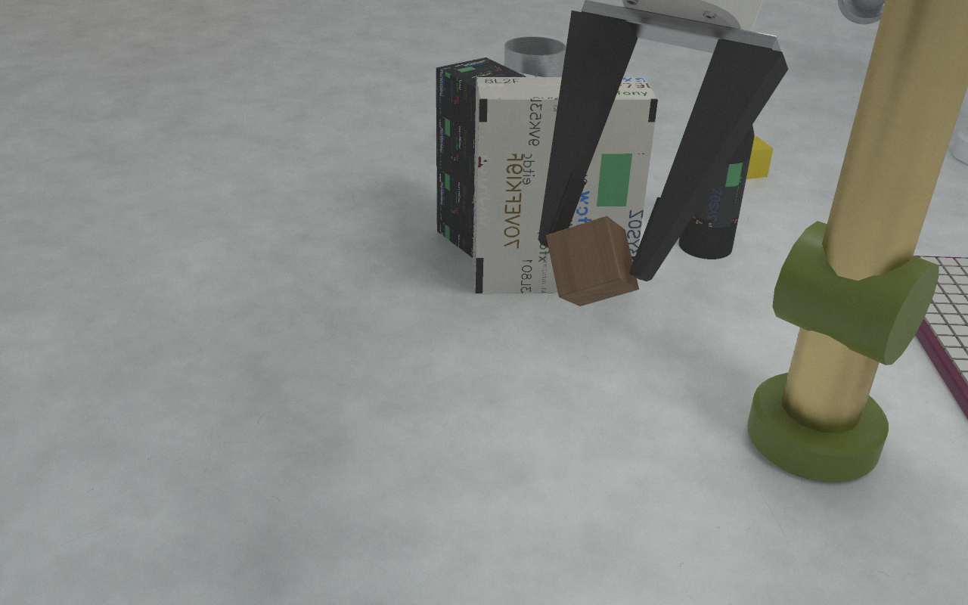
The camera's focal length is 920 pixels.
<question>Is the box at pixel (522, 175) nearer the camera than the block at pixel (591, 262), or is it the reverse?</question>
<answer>the block</answer>
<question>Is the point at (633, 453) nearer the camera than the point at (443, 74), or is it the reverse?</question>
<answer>the point at (633, 453)</answer>
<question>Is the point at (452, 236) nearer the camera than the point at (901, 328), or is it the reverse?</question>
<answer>the point at (901, 328)</answer>
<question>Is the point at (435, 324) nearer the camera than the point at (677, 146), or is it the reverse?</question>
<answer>the point at (435, 324)</answer>
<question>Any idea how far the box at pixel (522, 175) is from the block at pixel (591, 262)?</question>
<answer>0.513 m</answer>
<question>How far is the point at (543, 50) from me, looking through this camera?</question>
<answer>1.389 m</answer>
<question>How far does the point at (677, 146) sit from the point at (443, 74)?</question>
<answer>0.458 m</answer>
